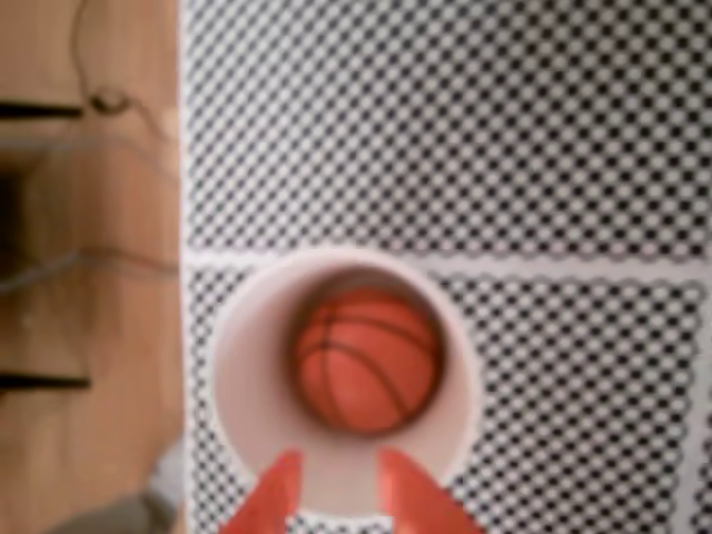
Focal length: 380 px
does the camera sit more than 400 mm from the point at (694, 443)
no
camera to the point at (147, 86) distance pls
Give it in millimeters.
About 780 mm from the camera.
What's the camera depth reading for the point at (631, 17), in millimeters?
176 mm from the camera.
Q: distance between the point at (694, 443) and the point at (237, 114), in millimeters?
Close to 296 mm.
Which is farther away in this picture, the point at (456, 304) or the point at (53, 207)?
The point at (53, 207) lies farther out.
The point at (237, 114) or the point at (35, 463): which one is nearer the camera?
The point at (237, 114), it seems.
